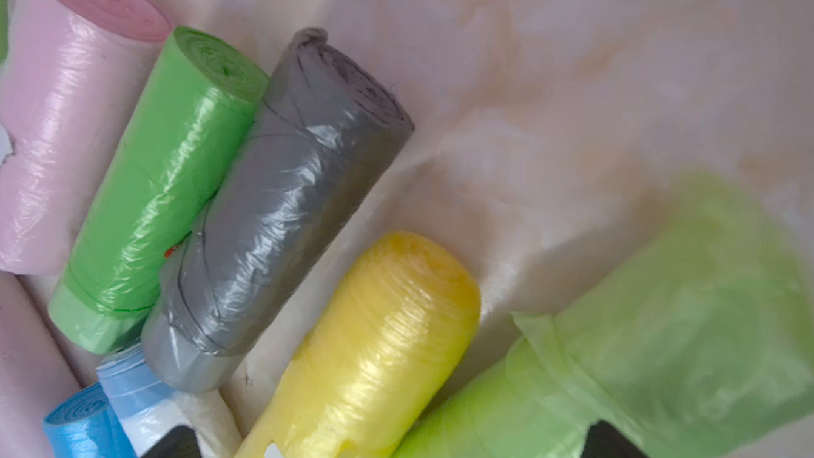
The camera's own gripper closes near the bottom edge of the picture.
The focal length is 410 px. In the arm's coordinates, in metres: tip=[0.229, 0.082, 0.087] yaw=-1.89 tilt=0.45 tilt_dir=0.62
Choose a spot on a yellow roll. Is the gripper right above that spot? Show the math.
Yellow roll: at (347, 392)
Going straight down, the gripper lands at: (427, 364)
Error right in the image ≈ -0.026 m
Error up in the image ≈ -0.012 m
Image right, in the arm's axes = (cos(yaw), sin(yaw)) = (cos(-1.89), sin(-1.89)) = (-0.314, -0.949)
Image up, in the arm's axes = (-sin(yaw), cos(yaw)) = (0.949, -0.314)
Move = error right × image right + error up × image up = -0.026 × (-0.314, -0.949) + (-0.012) × (0.949, -0.314) = (-0.003, 0.028) m
New position = tip + move = (0.229, 0.082) + (-0.003, 0.028) = (0.226, 0.110) m
Distance to move = √((-0.003)² + 0.028²) = 0.028 m
Lined up (within 0.02 m)? 0.028 ≥ 0.02, so no
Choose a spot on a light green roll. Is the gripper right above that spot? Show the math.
Light green roll: at (626, 392)
Going straight down, the gripper lands at: (427, 364)
Error right in the image ≈ 0.053 m
Error up in the image ≈ 0.007 m (measured in the arm's xy plane; from this camera angle, the point appears below the landing spot)
Image right, in the arm's axes = (cos(yaw), sin(yaw)) = (cos(-1.89), sin(-1.89)) = (-0.314, -0.949)
Image up, in the arm's axes = (-sin(yaw), cos(yaw)) = (0.949, -0.314)
Move = error right × image right + error up × image up = 0.053 × (-0.314, -0.949) + 0.007 × (0.949, -0.314) = (-0.010, -0.052) m
New position = tip + move = (0.229, 0.082) + (-0.010, -0.052) = (0.219, 0.030) m
Distance to move = √((-0.010)² + (-0.052)²) = 0.053 m
Lined up (within 0.02 m)? 0.053 ≥ 0.02, so no
